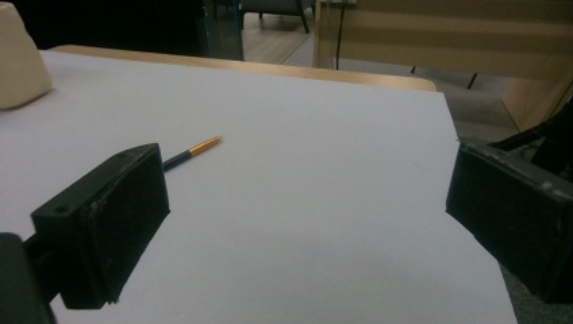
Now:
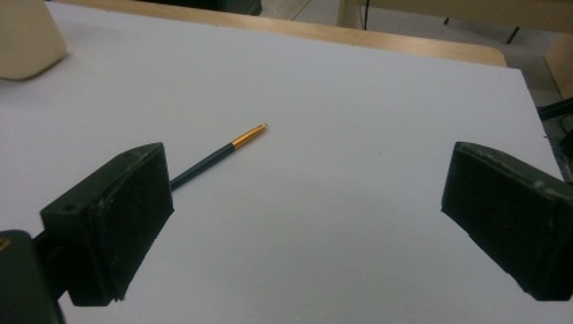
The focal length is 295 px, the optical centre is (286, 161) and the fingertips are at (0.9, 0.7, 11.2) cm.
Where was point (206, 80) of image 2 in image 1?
[174, 106]
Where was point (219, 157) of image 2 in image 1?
[175, 162]
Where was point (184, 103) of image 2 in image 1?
[152, 123]
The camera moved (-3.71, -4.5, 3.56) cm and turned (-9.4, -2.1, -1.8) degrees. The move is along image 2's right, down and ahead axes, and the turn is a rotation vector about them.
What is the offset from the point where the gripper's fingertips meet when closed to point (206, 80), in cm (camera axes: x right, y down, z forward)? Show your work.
Match in image 1: (174, 106)
Lens distortion: small
With the camera's turn undone = (174, 106) rotated by (9.4, 2.1, 1.8) degrees = (184, 51)
Disparity in y = 51 − 80 = -29 px
Pixels from centre = 51 − 161 = -110 px
Depth = (focal length × move down − pixels from centre × move ahead) / disparity = (295 × (-4.5) − (-110) × 3.56) / (-29) = (-1327.5 − (-391.6)) / (-29) = -935.9 / (-29) = 32.3 cm
Right of the camera = (x − centre x) × depth / focal length = (206 − 286) × 32.3 / 295 = -8.8 cm
Down from the camera = (y − centre y) × depth / focal length = (80 − 161) × 32.3 / 295 = -8.9 cm
Offset = (right, down, depth) − fingertips = (-8.8, -8.9, 32.3) − (0.9, 0.7, 11.2) = (-9.7, -9.6, 21.1) cm
Between the fingers? no
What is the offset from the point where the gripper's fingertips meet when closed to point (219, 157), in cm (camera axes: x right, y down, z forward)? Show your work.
Match in image 1: (175, 162)
Lens distortion: small
With the camera's turn undone = (175, 162) rotated by (9.4, 2.1, 1.8) degrees = (187, 110)
Disparity in y = 110 − 157 = -47 px
Pixels from centre = 110 − 161 = -51 px
Depth = (focal length × move down − pixels from centre × move ahead) / disparity = (295 × (-4.5) − (-51) × 3.56) / (-47) = (-1327.5 − (-181.56)) / (-47) = -1145.94 / (-47) = 24.4 cm
Right of the camera = (x − centre x) × depth / focal length = (219 − 286) × 24.4 / 295 = -5.5 cm
Down from the camera = (y − centre y) × depth / focal length = (157 − 161) × 24.4 / 295 = -0.3 cm
Offset = (right, down, depth) − fingertips = (-5.5, -0.3, 24.4) − (0.9, 0.7, 11.2) = (-6.4, -1.0, 13.2) cm
Between the fingers? no
